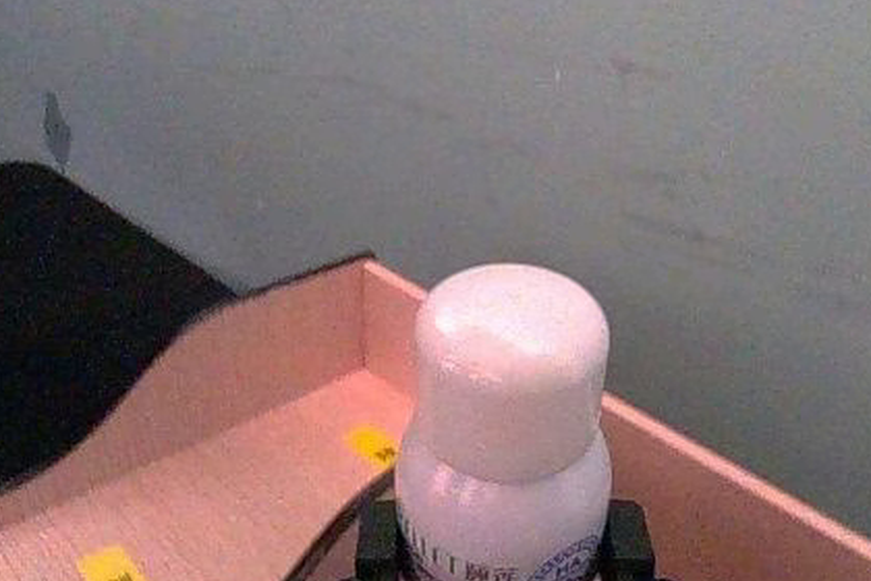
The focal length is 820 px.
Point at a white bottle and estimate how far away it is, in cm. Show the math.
Pixel: (502, 469)
Opposite edges: (397, 487), (611, 481)
Size in the image = sqrt((611 - 397)^2 + (487 - 481)^2) = 214 px
True size: about 3.8 cm
Depth = focal length * true size / size in the image = 820 * 3.8 / 214 = 14.6 cm
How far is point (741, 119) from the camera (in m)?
0.29
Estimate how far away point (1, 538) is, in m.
0.27
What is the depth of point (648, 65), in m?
0.31
